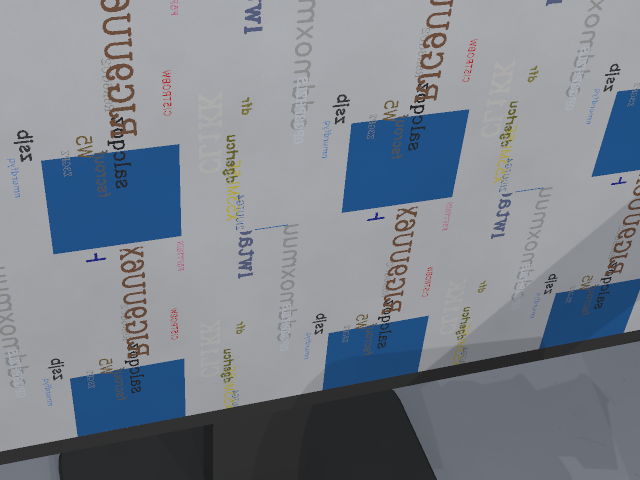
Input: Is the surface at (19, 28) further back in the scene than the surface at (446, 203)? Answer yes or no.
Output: no
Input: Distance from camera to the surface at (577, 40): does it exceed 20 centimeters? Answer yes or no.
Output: yes
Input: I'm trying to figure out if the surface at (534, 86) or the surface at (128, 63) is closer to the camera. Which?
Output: In this photo, of the surface at (534, 86) and the surface at (128, 63), the one closer to the camera is the surface at (128, 63).
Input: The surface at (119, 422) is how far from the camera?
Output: The photo places the surface at (119, 422) at a depth of 51.6 centimeters.
